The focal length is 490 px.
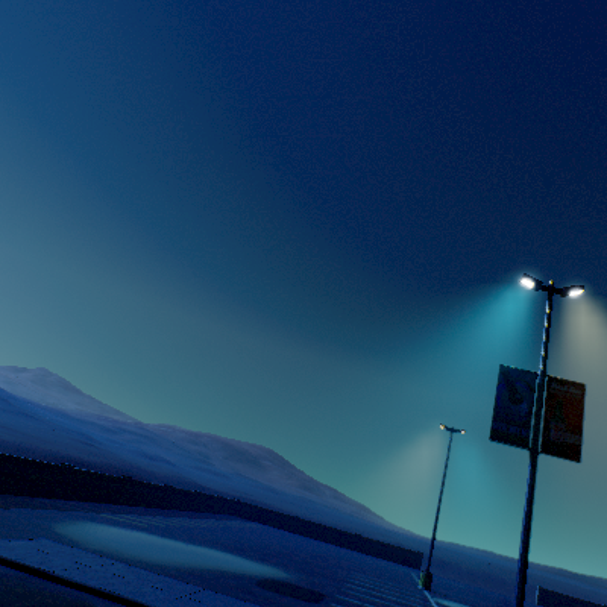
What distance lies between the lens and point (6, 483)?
21721mm

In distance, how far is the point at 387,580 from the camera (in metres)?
28.7

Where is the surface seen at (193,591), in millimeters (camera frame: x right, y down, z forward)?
(-2481, 6962, 12477)

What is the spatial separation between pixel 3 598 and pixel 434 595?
989 inches

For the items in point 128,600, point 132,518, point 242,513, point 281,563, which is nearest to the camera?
point 128,600

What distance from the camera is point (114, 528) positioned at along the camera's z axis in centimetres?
2034

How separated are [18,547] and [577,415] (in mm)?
13806

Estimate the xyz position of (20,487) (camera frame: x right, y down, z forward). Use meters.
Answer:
(-11.46, 7.70, 22.51)

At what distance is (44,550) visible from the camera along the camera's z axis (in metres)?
12.8

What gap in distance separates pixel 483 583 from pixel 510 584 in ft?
11.4

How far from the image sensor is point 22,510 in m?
18.8

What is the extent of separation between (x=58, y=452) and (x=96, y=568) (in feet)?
95.8

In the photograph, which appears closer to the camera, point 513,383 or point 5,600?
point 5,600

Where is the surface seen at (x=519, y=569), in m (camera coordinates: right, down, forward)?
(4.99, 6.05, 10.57)

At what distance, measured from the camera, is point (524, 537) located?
10.8 m

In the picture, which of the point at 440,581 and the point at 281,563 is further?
the point at 440,581

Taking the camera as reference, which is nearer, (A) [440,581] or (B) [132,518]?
(B) [132,518]

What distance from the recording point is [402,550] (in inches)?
1863

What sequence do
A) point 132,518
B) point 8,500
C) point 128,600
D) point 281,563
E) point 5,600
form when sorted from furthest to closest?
point 132,518 → point 281,563 → point 8,500 → point 128,600 → point 5,600

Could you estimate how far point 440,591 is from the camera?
31.0m

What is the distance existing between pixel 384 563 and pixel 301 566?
21669 millimetres

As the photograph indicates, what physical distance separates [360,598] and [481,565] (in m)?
54.5

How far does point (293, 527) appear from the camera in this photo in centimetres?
4986
